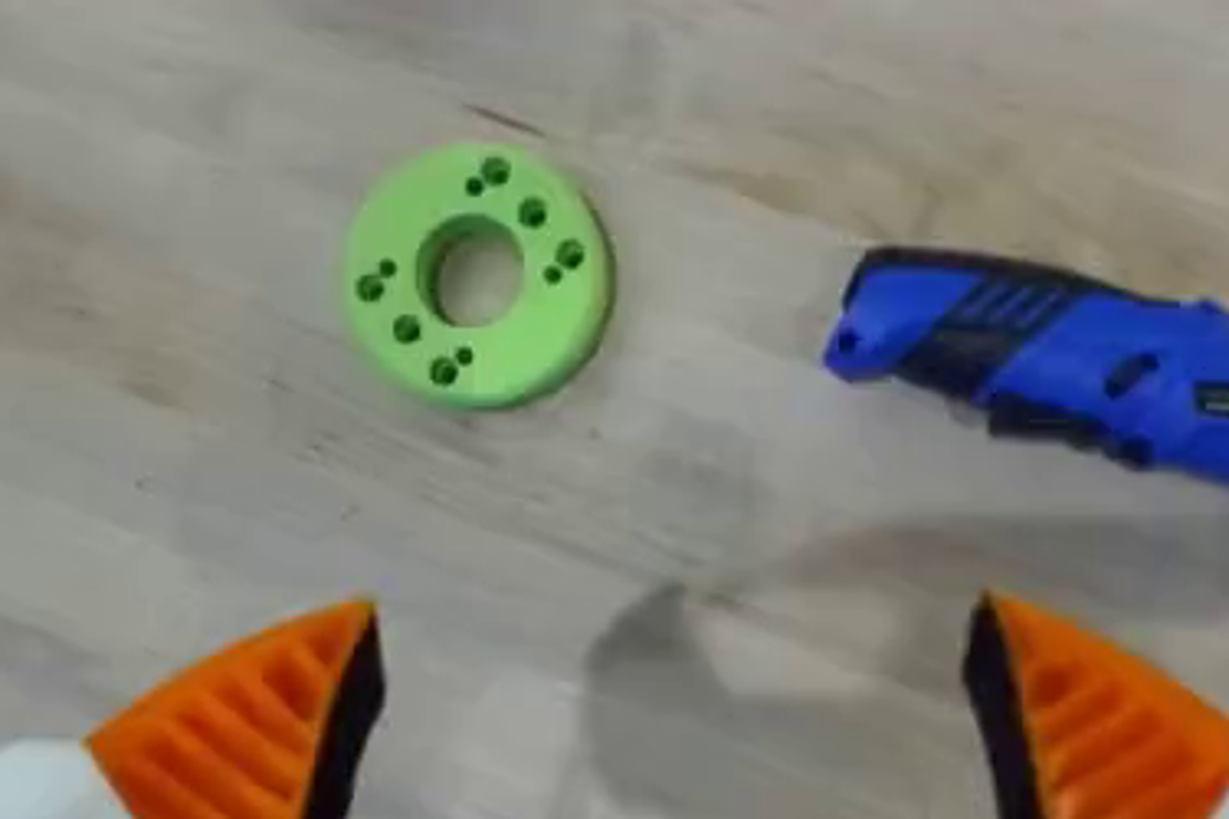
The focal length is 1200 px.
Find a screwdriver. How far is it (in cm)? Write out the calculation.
Position in the image: (1168, 388)
Endpoints: (1183, 473), (1222, 310)
Apparent span = sqrt((1222 - 1183)**2 + (473 - 310)**2) = 168 px
True span ~ 5.0 cm
Distance from the camera = focal length * true span / apparent span = 1200 * 5.0 / 168 = 35.7 cm
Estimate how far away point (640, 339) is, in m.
0.413
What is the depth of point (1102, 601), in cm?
39.6
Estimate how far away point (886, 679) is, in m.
0.404
